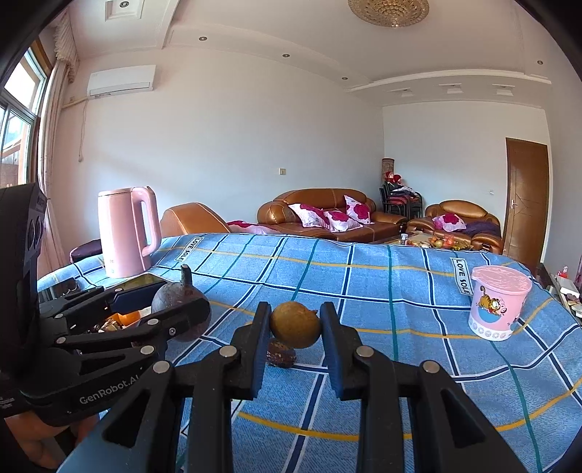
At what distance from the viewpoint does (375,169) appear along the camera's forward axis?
3957 mm

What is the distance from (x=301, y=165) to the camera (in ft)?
9.79

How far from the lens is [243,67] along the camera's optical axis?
2.12 metres

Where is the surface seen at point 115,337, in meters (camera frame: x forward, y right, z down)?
(0.081, -0.092, 0.045)

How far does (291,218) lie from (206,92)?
1857 millimetres

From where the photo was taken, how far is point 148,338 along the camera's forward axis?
3.71 inches

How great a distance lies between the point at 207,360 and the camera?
0.07 meters

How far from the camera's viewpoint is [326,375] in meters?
0.20

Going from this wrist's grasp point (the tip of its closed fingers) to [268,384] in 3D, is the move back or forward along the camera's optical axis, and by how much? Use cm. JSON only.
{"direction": "forward", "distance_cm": 6.3}

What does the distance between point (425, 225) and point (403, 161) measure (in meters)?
1.70

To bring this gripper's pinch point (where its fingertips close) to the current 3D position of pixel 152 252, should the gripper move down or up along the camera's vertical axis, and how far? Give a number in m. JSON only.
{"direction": "up", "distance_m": 0.033}

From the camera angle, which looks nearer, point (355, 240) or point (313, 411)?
point (313, 411)

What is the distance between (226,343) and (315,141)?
3306mm

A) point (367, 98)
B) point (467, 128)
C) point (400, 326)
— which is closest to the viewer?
point (400, 326)

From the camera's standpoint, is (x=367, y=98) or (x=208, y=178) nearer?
(x=208, y=178)

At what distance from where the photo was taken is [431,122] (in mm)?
3083

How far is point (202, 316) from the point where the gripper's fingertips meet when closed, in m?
0.07

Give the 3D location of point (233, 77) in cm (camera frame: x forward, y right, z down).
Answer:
(209.6, -75.3, -216.7)

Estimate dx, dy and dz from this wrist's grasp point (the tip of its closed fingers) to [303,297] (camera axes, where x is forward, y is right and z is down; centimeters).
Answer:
(22.5, 1.4, 3.9)

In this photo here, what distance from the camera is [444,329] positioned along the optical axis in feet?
0.81

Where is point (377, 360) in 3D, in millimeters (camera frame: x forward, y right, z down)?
(71, 31, 41)

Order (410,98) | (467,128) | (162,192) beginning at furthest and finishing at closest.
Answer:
(410,98), (467,128), (162,192)

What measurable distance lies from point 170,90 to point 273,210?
193.8 centimetres

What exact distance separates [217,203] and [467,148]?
4.10m

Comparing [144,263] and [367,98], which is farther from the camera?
[367,98]

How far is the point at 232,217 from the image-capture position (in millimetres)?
2573

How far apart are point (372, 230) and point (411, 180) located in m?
1.97
